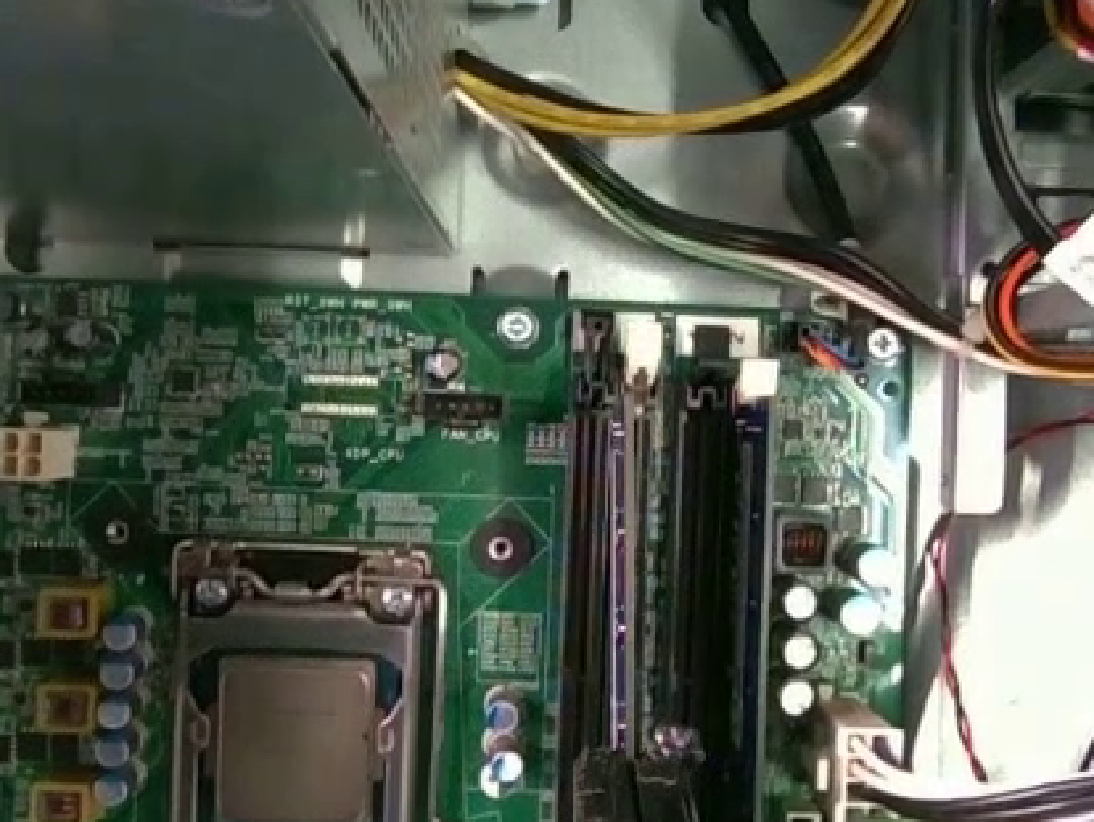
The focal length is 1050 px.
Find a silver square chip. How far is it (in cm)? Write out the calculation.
Position in the image: (297, 714)
Edge pixels: (216, 741), (374, 747)
Size in pixels = √((374 - 216)² + (747 - 741)²) = 158 px
Actual size ≈ 3.0 cm
Distance from the camera = focal length · actual size / size in pixels = 1050 · 3.0 / 158 = 19.9 cm
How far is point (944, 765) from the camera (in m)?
0.217
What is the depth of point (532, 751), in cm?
20.5
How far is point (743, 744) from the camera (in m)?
0.193
